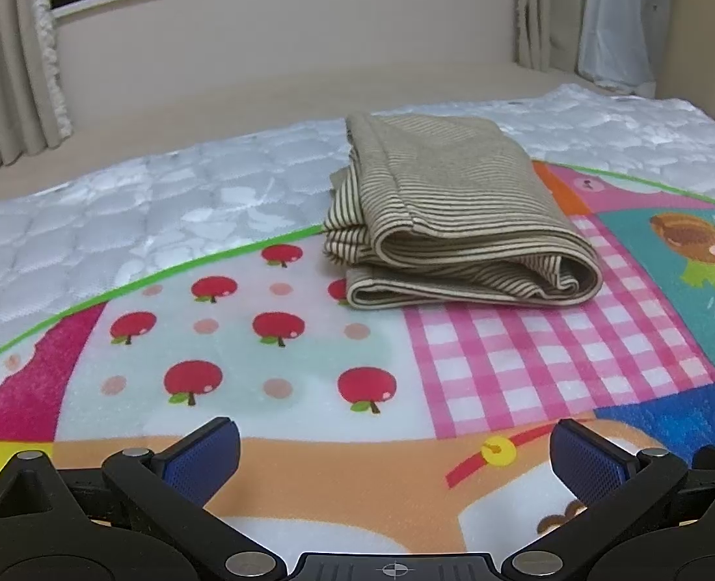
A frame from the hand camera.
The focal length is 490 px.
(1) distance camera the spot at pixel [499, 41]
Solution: Roughly 1.518 m.
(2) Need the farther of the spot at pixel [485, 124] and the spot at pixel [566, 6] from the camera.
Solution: The spot at pixel [566, 6] is the farther one.
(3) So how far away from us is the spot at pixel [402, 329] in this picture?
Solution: That's 0.279 m.
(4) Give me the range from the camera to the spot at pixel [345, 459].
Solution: About 0.204 m.
